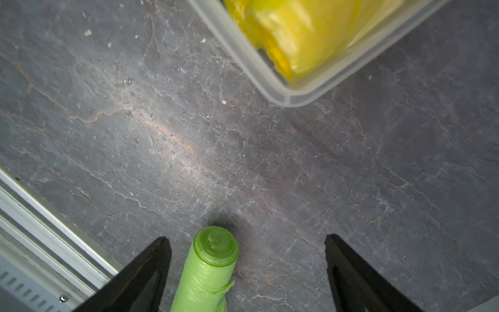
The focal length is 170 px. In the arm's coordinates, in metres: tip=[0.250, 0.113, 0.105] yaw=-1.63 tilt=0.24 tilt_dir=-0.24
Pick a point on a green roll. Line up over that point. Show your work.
Green roll: at (205, 284)
Spot straight below the gripper: (242, 178)
Gap right in the image: about -0.037 m
Gap up in the image: about -0.083 m
Image right, in the arm's axes = (cos(yaw), sin(yaw)) = (cos(-1.63), sin(-1.63)) = (-0.059, -0.998)
Image up, in the arm's axes = (-sin(yaw), cos(yaw)) = (0.998, -0.059)
Move = gap right * image right + gap up * image up = -0.037 * (-0.059, -0.998) + (-0.083) * (0.998, -0.059) = (-0.081, 0.042) m
New position = tip + move = (0.250, 0.113) + (-0.081, 0.042) = (0.169, 0.155) m
Distance to move = sqrt((-0.081)^2 + 0.042^2) = 0.091 m
Lined up already (within 0.02 m)? 0.091 >= 0.02, so no
